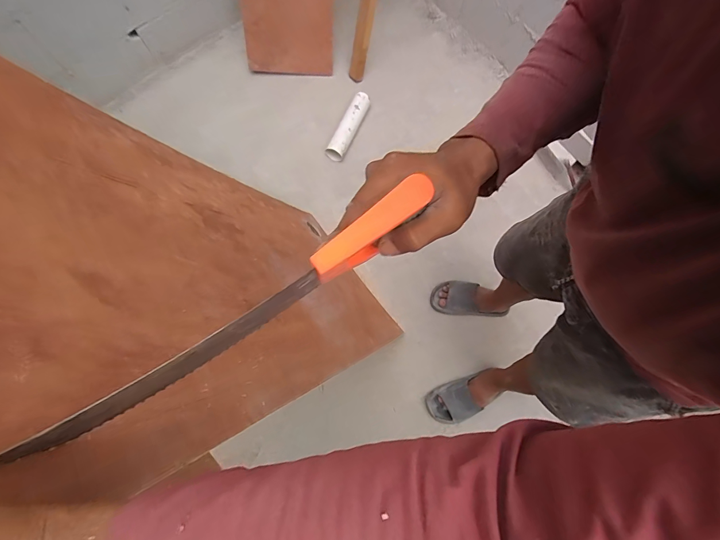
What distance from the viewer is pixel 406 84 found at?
171.0 cm

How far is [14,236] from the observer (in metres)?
0.345

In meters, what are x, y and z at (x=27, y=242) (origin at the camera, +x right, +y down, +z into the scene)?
(-0.322, -0.027, 0.353)

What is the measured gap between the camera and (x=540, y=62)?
348 millimetres

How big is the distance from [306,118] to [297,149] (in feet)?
0.551

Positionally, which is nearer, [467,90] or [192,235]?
[192,235]

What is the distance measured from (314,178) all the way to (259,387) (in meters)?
1.244

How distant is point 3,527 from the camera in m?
0.173

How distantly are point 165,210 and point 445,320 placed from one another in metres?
1.138

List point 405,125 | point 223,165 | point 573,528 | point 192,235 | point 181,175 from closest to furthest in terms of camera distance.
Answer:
point 573,528
point 192,235
point 181,175
point 223,165
point 405,125

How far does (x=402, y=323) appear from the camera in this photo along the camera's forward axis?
1.460 meters

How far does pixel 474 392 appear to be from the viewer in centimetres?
119.4

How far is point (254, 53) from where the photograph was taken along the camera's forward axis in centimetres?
160.8

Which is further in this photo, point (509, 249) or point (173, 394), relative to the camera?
point (509, 249)

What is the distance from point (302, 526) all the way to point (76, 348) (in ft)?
0.877

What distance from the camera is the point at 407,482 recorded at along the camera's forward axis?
0.614ft

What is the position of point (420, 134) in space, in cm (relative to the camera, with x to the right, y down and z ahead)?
(29.1, -65.2, 174.9)

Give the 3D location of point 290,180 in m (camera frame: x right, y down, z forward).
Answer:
(-0.303, -0.394, 1.597)

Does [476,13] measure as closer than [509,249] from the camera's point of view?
No

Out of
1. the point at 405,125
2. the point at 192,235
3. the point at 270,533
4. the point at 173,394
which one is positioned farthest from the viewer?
the point at 405,125

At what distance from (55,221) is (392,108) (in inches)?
62.53

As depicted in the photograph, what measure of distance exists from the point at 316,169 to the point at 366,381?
92.3cm

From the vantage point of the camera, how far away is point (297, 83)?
1.736 metres
